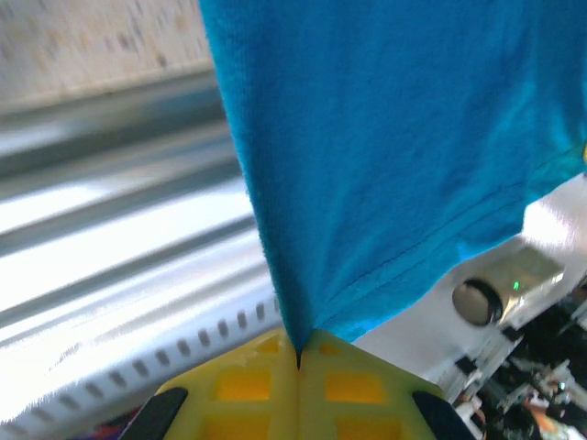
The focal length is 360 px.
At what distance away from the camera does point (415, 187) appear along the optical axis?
15.8 cm

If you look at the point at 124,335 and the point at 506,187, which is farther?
the point at 506,187

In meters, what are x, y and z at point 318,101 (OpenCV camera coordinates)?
(0.008, -0.038, 0.114)

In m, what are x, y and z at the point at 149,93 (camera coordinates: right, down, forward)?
(-0.041, -0.036, 0.102)

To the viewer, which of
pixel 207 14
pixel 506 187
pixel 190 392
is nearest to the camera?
pixel 190 392

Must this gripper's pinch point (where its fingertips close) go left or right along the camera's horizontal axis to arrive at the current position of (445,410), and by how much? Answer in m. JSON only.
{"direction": "right", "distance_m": 0.023}

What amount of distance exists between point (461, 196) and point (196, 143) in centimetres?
13.4

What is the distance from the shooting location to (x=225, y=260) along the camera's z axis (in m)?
0.159

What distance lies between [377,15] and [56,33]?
0.089m

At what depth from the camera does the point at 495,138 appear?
17.2 centimetres

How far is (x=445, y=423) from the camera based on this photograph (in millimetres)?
54

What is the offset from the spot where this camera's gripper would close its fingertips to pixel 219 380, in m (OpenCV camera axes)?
(-0.015, -0.004, -0.026)

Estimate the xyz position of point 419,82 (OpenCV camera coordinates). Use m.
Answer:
(0.047, -0.051, 0.132)

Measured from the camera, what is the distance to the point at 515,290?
0.315m

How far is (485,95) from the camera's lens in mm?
154

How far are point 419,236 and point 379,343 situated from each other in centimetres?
19.0

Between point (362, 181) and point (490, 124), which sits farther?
point (490, 124)

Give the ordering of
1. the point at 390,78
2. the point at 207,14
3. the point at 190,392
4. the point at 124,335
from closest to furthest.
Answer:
1. the point at 190,392
2. the point at 207,14
3. the point at 390,78
4. the point at 124,335

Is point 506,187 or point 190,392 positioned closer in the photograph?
point 190,392

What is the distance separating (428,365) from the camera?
19.51 inches

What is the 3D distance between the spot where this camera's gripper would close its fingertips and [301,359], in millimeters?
21

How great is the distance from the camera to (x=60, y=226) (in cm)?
11.2

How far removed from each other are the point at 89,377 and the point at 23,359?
32 millimetres

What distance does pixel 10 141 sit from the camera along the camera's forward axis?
91 mm

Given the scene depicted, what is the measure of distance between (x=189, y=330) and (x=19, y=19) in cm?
14.0

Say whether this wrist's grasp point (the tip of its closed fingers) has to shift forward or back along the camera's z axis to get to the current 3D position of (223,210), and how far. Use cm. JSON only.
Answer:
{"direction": "forward", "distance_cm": 4.8}

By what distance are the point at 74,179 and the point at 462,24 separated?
5.58 inches
